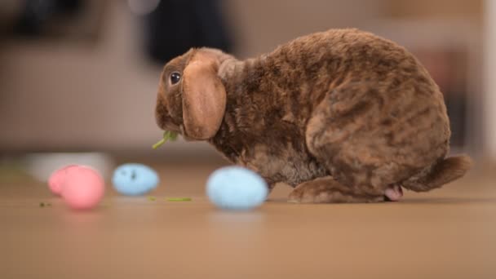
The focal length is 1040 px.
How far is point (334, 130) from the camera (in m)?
0.992
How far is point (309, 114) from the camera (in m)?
1.025
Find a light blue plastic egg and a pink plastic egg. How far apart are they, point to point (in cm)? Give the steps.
Light blue plastic egg: pixel (236, 188), depth ≈ 97.6 cm
Pink plastic egg: pixel (82, 188), depth ≈ 100.9 cm
Gap across the image ≈ 14.9 cm
Depth gap = 100.9 - 97.6 = 3.3 cm
Distance = sqrt(gap across the image^2 + depth gap^2) = sqrt(14.9^2 + 3.3^2) = 15.3 cm
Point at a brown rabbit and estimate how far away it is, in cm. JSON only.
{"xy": [317, 115], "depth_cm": 100.4}
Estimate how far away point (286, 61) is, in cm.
105.3
